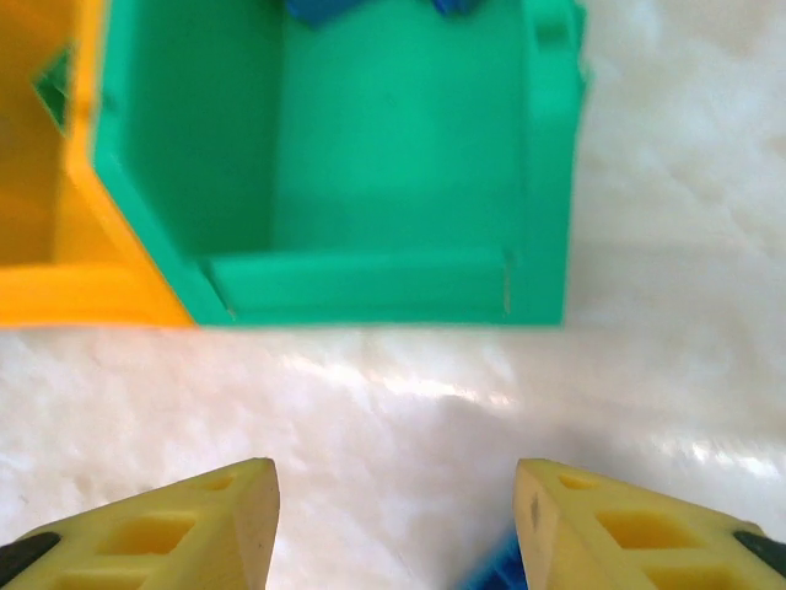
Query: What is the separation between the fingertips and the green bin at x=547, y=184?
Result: 7.0 cm
